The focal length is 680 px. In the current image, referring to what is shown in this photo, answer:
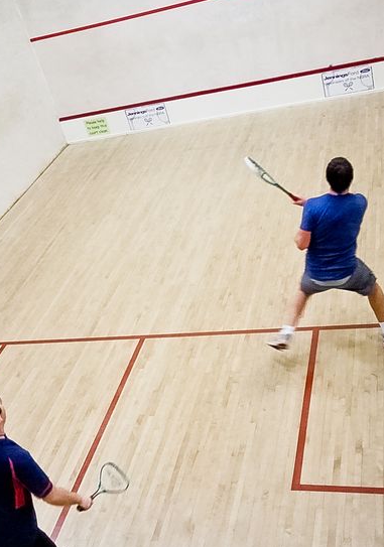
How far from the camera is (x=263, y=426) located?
3080 mm

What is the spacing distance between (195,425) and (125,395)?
0.47 meters

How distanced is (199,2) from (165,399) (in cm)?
388

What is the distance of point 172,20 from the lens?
5966 mm

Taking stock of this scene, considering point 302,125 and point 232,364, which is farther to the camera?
point 302,125

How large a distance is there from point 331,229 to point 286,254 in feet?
4.37

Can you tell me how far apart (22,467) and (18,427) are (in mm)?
1520

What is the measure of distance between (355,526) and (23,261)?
3277 millimetres

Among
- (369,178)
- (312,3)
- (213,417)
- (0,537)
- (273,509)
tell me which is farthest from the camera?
(312,3)

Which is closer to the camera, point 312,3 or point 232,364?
point 232,364

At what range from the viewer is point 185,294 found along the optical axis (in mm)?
4113

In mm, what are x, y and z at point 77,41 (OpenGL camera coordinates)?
(-1087, 2194, -6292)

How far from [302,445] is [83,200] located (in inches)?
131

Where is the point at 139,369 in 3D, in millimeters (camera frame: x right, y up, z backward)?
(-282, -508, -3639)

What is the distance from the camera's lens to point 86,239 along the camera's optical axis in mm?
5056

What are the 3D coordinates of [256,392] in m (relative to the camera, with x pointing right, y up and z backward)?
(0.30, -0.56, -3.27)

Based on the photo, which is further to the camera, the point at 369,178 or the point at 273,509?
the point at 369,178

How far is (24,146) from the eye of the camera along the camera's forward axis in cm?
621

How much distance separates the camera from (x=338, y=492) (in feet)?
8.83

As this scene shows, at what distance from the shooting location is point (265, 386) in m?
3.29

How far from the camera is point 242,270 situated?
164 inches

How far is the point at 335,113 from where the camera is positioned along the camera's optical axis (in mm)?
5709

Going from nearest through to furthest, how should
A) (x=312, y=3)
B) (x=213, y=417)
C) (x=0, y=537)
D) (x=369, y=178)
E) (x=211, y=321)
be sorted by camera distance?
(x=0, y=537) → (x=213, y=417) → (x=211, y=321) → (x=369, y=178) → (x=312, y=3)
